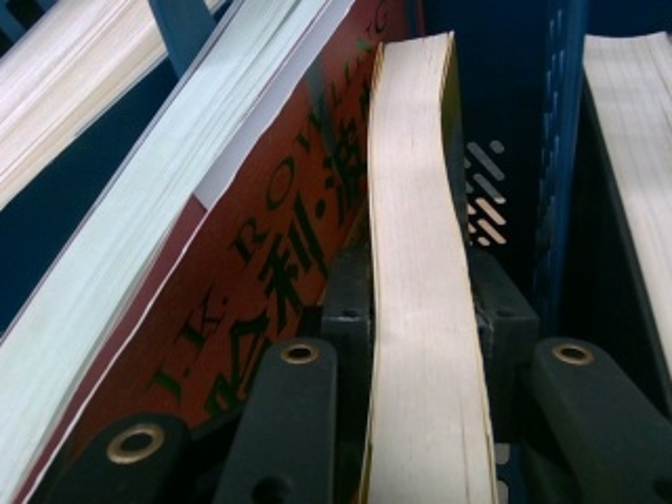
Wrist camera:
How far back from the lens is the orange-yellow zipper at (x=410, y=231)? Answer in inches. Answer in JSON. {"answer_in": null}
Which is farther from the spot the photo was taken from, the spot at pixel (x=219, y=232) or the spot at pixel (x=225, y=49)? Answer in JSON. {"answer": "spot at pixel (x=225, y=49)"}
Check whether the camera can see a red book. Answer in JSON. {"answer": true}
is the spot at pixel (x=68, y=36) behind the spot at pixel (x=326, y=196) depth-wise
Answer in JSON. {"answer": true}
